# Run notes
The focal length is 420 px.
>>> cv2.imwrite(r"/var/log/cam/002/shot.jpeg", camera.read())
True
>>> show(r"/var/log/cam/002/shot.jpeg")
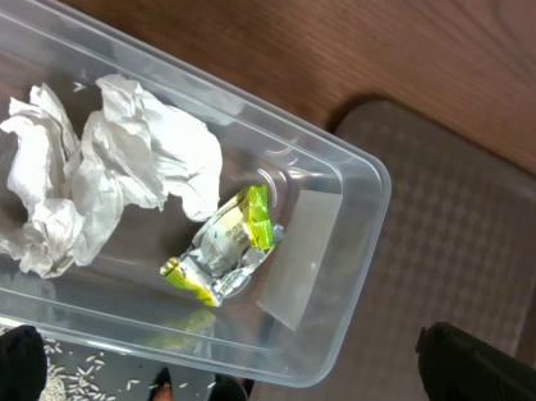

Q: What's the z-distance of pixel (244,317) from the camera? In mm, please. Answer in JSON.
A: {"answer_mm": 310}
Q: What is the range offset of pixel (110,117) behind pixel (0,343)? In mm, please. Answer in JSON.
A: {"answer_mm": 128}
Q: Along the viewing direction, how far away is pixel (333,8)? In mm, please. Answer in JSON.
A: {"answer_mm": 329}
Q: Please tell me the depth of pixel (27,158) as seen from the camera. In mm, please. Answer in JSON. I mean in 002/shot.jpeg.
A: {"answer_mm": 219}
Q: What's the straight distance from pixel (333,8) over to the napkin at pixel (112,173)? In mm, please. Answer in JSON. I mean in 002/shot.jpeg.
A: {"answer_mm": 222}
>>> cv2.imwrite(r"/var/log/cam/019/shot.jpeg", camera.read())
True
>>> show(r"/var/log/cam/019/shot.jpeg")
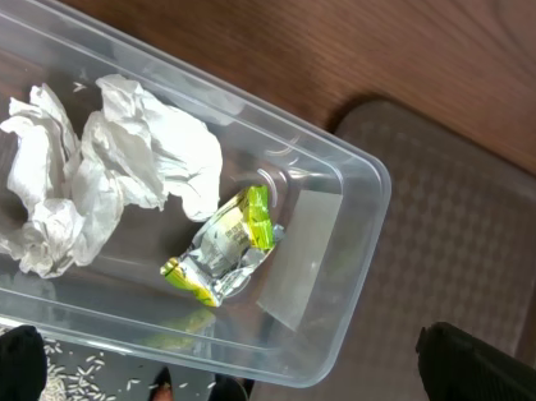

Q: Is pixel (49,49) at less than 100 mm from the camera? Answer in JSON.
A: {"answer": false}
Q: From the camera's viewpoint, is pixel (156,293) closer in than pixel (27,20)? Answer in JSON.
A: {"answer": false}
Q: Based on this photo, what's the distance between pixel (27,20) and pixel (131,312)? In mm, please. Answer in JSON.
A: {"answer_mm": 180}
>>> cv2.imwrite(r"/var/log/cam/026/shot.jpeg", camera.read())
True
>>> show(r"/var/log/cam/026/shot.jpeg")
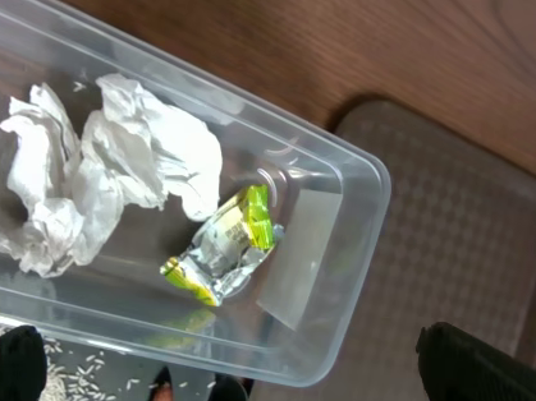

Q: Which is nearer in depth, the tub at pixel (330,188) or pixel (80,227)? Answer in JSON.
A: {"answer": "pixel (80,227)"}
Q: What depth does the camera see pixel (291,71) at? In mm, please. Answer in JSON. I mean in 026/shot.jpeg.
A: {"answer_mm": 317}
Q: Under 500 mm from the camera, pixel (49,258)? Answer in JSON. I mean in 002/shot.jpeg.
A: {"answer": true}
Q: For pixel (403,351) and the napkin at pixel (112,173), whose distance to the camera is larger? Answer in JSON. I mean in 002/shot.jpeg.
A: {"answer": "pixel (403,351)"}
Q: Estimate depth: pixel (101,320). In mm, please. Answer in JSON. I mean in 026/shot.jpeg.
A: {"answer_mm": 207}
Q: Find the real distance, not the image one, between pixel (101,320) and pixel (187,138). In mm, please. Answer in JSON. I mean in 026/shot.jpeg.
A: {"answer_mm": 115}
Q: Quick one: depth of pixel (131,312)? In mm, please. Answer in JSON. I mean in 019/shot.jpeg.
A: {"answer_mm": 266}
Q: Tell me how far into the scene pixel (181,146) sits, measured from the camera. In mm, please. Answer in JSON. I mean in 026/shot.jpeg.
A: {"answer_mm": 249}
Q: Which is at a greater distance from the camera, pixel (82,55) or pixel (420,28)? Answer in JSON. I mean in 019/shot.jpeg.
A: {"answer": "pixel (420,28)"}
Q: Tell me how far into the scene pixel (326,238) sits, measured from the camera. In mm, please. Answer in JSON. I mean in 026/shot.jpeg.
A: {"answer_mm": 265}
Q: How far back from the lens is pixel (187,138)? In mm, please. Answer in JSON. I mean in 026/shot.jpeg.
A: {"answer_mm": 249}
